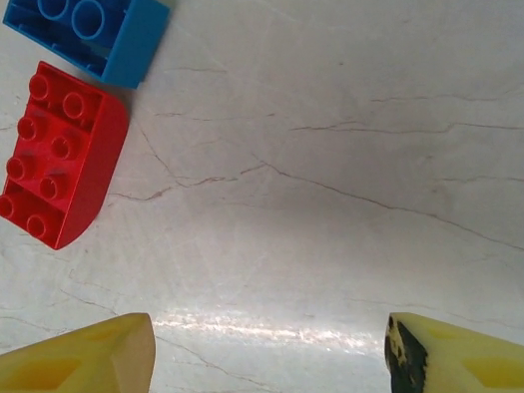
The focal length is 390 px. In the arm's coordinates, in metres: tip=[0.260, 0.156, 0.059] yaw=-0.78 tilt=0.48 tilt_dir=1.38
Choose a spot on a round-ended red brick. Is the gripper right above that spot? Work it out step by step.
Round-ended red brick: at (58, 155)
Going straight down, the gripper lands at: (306, 275)
Error right in the image ≈ -0.085 m
Error up in the image ≈ 0.044 m
Image right, in the arm's axes = (cos(yaw), sin(yaw)) = (cos(-0.78), sin(-0.78)) = (0.711, -0.703)
Image up, in the arm's axes = (-sin(yaw), cos(yaw)) = (0.703, 0.711)
Move = error right × image right + error up × image up = -0.085 × (0.711, -0.703) + 0.044 × (0.703, 0.711) = (-0.030, 0.091) m
Goal = tip + move = (0.260, 0.156) + (-0.030, 0.091) = (0.230, 0.247) m
Distance to move = √((-0.030)² + 0.091²) = 0.096 m
Lined up (within 0.02 m)? 0.096 ≥ 0.02, so no
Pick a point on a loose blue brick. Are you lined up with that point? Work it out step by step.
Loose blue brick: at (88, 15)
Going straight down, the gripper lands at: (306, 275)
Error right in the image ≈ -0.070 m
Error up in the image ≈ 0.091 m
Image right, in the arm's axes = (cos(yaw), sin(yaw)) = (cos(-0.78), sin(-0.78)) = (0.711, -0.703)
Image up, in the arm's axes = (-sin(yaw), cos(yaw)) = (0.703, 0.711)
Move = error right × image right + error up × image up = -0.070 × (0.711, -0.703) + 0.091 × (0.703, 0.711) = (0.014, 0.114) m
Goal = tip + move = (0.260, 0.156) + (0.014, 0.114) = (0.274, 0.270) m
Distance to move = √(0.014² + 0.114²) = 0.115 m
Lined up (within 0.02 m)? 0.115 ≥ 0.02, so no
